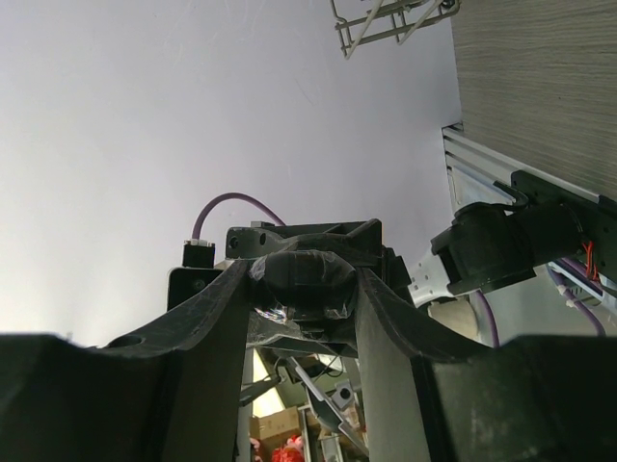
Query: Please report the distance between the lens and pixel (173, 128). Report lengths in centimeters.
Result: 60.1 cm
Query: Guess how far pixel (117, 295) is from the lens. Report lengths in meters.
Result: 0.723 m
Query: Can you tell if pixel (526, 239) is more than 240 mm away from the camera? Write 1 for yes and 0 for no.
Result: 1
